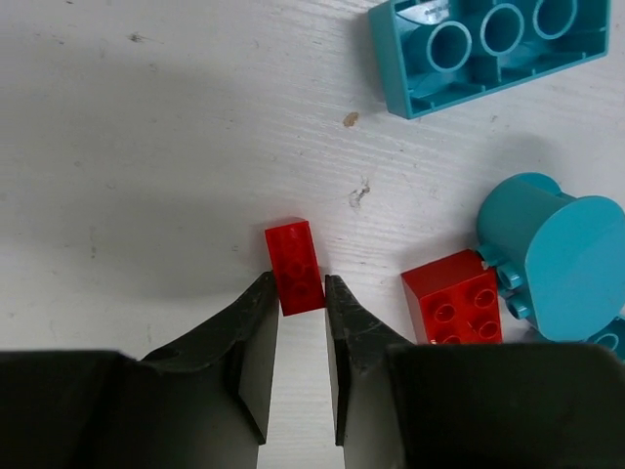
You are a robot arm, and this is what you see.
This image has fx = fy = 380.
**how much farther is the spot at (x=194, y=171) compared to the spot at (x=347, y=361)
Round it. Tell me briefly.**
Around 0.06 m deeper.

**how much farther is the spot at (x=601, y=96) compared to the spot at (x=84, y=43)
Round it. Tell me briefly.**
Around 0.03 m deeper.

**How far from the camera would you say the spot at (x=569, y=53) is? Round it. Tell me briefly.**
Estimated at 0.11 m.

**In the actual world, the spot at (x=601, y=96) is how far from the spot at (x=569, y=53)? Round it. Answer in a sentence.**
My estimate is 0.04 m.

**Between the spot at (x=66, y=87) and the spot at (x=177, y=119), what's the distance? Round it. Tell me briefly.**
Estimated: 0.03 m.

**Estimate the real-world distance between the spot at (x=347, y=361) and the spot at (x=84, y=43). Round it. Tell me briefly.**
0.12 m

